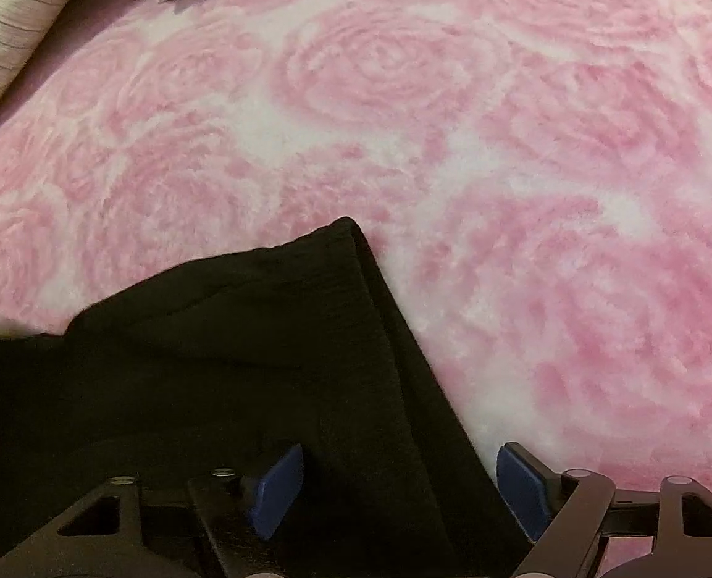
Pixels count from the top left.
Determine whether point <616, 512> is located at a distance greater than 100 millimetres from the camera. Yes or no?
no

I wonder if point <493, 219> is further away from the camera than point <357, 502>. Yes or no?
yes

Guess how far point <601, 34> is from the lens. Tell me briefly.
Roughly 189 millimetres.

Measure point <105, 383> to point <616, 512>, straight line. Answer in a sentence.
I'd say 168 millimetres.

